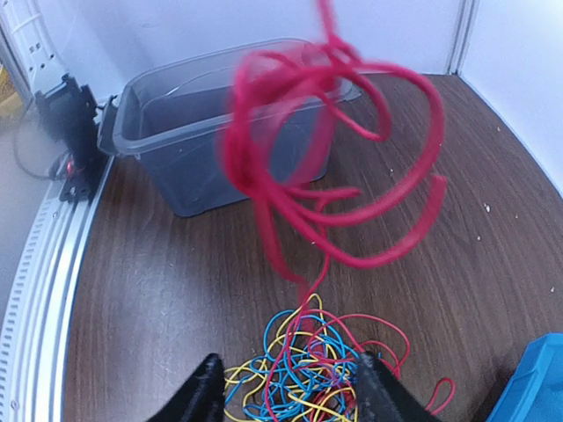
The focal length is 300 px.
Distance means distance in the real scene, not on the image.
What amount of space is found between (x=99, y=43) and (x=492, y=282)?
2.503 ft

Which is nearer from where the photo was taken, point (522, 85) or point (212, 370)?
point (212, 370)

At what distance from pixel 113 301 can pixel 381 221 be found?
0.315m

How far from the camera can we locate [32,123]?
1.778ft

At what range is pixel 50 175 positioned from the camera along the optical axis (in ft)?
1.358

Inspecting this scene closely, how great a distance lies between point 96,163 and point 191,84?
0.672 feet

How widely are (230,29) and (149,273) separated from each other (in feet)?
1.531

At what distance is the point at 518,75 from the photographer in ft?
1.326

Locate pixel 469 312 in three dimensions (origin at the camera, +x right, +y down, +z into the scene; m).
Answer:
(0.186, 0.105, 0.251)

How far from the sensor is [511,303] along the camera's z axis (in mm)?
249

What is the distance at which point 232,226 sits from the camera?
13.17 inches

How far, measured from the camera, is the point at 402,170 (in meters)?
0.375

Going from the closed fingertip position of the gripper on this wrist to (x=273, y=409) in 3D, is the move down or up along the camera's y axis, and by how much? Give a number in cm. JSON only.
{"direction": "down", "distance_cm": 11.2}

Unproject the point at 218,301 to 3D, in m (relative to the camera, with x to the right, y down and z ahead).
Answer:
(-0.066, 0.091, 0.279)

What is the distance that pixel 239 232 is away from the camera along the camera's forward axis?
0.329 meters

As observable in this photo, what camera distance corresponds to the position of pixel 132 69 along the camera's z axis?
20.65 inches

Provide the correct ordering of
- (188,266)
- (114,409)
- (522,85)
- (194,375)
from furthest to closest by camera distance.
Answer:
(522,85) → (188,266) → (114,409) → (194,375)

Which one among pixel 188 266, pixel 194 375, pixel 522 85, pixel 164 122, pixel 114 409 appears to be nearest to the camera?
pixel 194 375

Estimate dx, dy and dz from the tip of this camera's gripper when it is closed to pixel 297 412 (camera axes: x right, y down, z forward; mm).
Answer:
(8, 110, 110)

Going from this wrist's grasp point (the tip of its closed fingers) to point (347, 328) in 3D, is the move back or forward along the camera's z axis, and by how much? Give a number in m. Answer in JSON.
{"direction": "forward", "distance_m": 0.165}

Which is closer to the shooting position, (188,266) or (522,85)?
(188,266)

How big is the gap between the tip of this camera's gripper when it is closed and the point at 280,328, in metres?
0.177

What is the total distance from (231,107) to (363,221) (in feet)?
0.783

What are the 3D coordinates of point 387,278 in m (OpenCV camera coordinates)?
(0.103, 0.070, 0.285)

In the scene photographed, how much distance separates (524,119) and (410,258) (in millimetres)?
406

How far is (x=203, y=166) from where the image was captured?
285 mm
